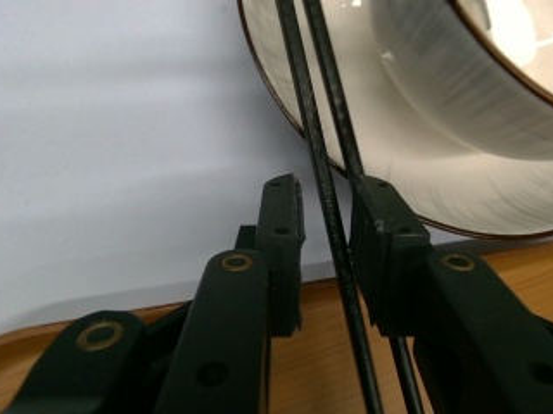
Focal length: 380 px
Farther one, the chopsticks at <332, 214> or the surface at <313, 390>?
surface at <313, 390>

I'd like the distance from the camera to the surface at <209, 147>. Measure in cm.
14.0

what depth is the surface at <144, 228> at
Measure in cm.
13.0

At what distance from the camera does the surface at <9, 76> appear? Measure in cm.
13.2

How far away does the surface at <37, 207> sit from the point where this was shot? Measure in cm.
12.5

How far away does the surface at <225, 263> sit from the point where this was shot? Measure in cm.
7.3

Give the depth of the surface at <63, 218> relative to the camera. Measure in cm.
12.6

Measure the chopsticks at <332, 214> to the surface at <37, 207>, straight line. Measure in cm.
9.7

